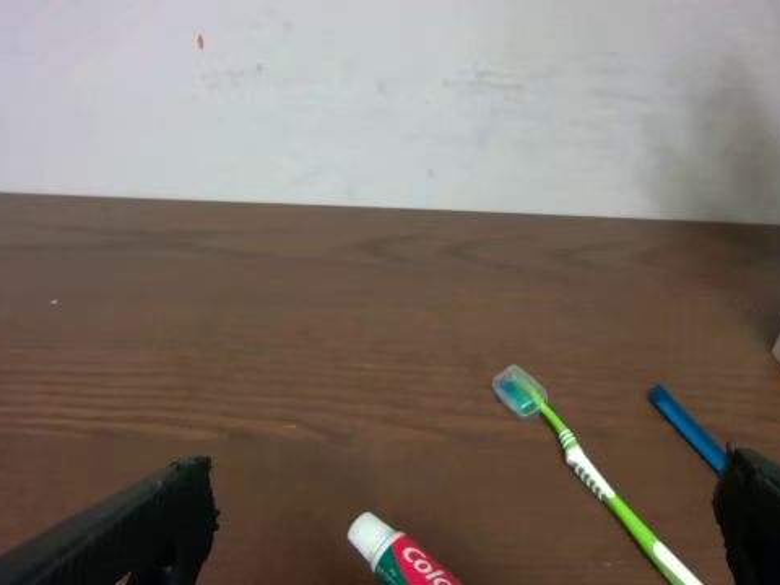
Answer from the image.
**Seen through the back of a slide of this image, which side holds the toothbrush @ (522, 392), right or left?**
Left

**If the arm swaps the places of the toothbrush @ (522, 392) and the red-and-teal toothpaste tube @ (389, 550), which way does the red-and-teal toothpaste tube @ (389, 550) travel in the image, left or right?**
Right

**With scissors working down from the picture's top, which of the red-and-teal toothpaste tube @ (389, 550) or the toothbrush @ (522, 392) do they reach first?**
The toothbrush

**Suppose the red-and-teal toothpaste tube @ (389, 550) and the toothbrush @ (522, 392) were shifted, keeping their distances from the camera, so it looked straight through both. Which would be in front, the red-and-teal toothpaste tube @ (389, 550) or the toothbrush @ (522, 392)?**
The red-and-teal toothpaste tube

